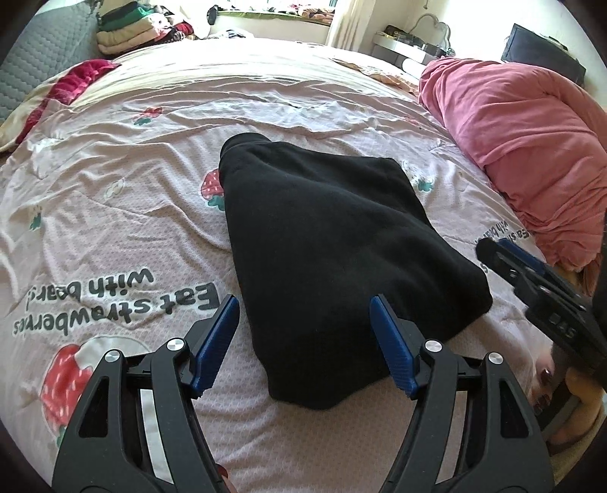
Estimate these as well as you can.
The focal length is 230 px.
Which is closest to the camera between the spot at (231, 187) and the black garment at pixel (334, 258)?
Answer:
the black garment at pixel (334, 258)
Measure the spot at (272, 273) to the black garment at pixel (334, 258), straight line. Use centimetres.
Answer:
around 3.8 cm
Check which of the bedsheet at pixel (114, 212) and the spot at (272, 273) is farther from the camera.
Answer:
the bedsheet at pixel (114, 212)
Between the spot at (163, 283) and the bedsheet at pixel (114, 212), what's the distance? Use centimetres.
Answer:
around 11.7 cm
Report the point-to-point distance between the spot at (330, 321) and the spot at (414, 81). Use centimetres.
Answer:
around 133.8 cm
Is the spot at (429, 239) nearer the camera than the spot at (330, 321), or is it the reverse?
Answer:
the spot at (330, 321)
